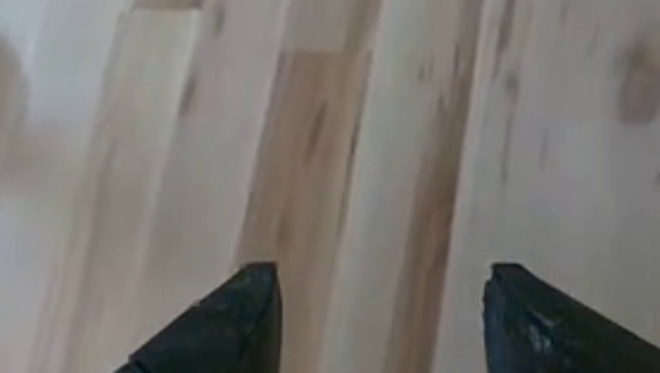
Input: Depth reading at point column 233, row 60?
A. 74.1 cm
B. 35.4 cm
Output: B
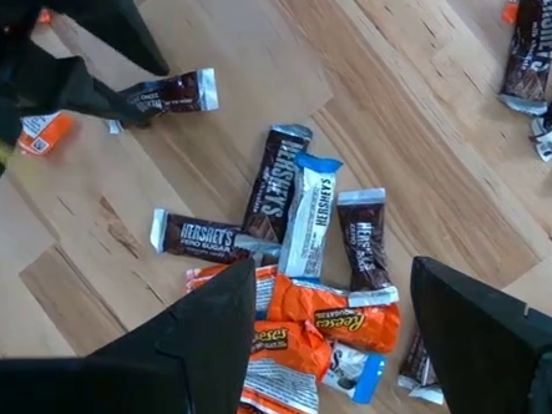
Input: Depth reading at point column 501, row 408?
A. 6.5 cm
B. 3.6 cm
Output: A
